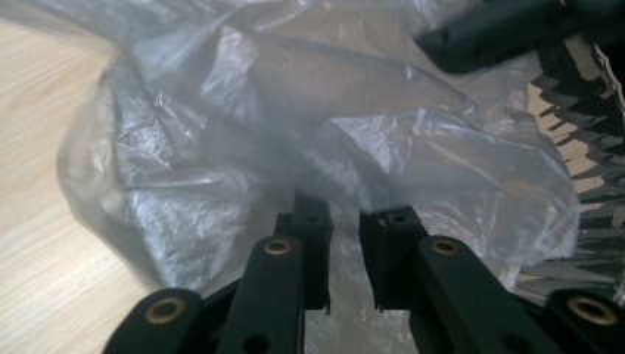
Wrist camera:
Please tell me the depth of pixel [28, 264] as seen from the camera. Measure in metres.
Roughly 0.29 meters.
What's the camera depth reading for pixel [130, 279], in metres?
Estimated at 0.31 meters.
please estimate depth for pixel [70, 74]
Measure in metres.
0.34 meters or so.
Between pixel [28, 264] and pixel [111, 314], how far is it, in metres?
About 0.09 meters.
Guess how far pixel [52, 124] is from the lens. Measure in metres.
The depth is 0.32 meters.
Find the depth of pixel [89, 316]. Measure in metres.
About 0.29 meters.
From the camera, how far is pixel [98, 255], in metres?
Roughly 0.31 meters from the viewpoint.
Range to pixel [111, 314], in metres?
Maybe 0.30 meters.
